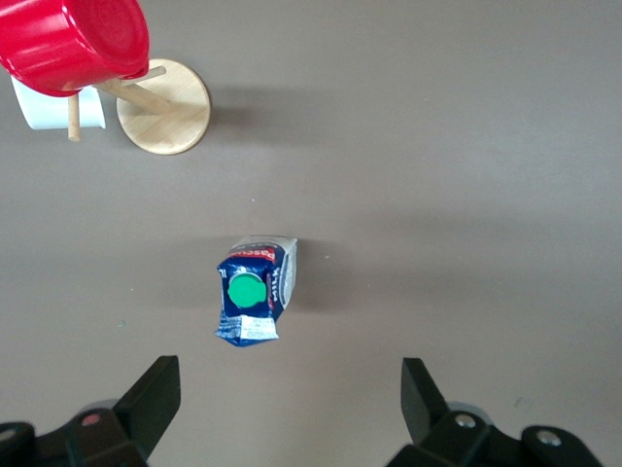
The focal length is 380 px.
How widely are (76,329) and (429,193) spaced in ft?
1.851

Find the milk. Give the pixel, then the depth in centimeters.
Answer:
(251, 301), 35.8 centimeters

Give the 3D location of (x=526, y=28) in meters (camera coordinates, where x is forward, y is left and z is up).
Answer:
(0.499, -0.284, 0.279)

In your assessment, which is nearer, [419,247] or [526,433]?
[526,433]

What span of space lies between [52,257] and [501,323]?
0.677 metres

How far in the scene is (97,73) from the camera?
25.4cm

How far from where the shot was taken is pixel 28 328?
1.864 ft

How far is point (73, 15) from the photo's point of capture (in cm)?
22.6

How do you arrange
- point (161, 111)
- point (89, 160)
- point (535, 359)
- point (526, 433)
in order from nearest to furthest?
point (526, 433) < point (161, 111) < point (89, 160) < point (535, 359)

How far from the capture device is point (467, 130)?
1.708 feet

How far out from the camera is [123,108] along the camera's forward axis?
0.507 meters

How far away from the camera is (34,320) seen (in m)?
0.566

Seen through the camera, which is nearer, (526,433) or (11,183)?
(526,433)

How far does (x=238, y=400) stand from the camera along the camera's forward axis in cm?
58.7

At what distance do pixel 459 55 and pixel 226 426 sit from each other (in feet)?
2.119

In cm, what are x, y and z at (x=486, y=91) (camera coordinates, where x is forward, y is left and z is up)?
(51.2, -23.6, 19.9)

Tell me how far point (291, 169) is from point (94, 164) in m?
0.278

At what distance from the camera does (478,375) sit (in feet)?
1.900
